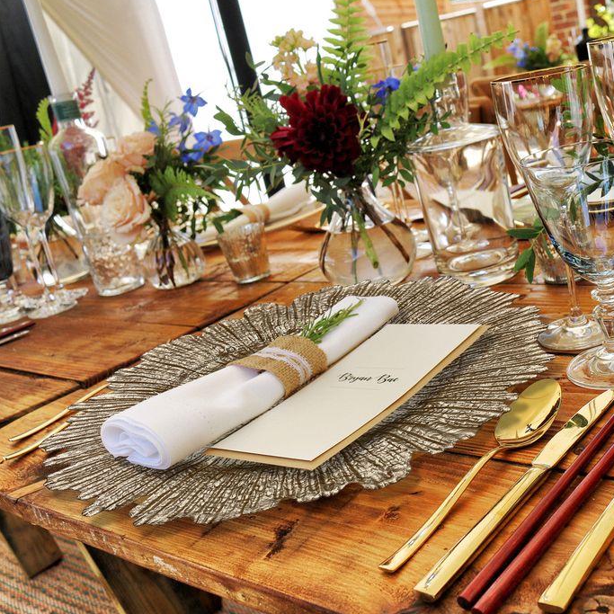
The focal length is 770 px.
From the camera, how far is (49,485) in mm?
643

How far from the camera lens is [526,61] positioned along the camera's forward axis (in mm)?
5623

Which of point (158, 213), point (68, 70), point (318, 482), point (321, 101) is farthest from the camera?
point (68, 70)

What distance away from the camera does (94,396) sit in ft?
2.85

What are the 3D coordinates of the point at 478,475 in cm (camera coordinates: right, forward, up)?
(12, 53, -12)

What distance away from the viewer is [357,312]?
2.55 feet

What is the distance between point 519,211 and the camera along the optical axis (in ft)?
3.65

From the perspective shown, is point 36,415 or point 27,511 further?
point 36,415

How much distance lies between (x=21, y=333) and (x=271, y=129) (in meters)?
0.67

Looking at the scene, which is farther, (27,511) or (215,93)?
(215,93)

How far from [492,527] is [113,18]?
3905 millimetres

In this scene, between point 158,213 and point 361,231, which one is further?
point 158,213

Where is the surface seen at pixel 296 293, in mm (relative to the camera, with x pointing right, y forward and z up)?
(-16, 1147, 20)

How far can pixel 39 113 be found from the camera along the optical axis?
154 centimetres

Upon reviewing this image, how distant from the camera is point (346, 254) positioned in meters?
1.03

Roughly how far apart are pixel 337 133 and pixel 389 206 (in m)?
0.55

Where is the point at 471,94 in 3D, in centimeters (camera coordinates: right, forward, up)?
(94, 439, 121)

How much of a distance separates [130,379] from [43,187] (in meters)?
0.74

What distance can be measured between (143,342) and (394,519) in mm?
705

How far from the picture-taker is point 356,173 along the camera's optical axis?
0.99 metres

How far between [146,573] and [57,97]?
0.95 meters

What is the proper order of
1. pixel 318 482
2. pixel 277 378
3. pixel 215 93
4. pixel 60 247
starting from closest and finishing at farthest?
pixel 318 482, pixel 277 378, pixel 60 247, pixel 215 93

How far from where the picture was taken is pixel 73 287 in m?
1.68
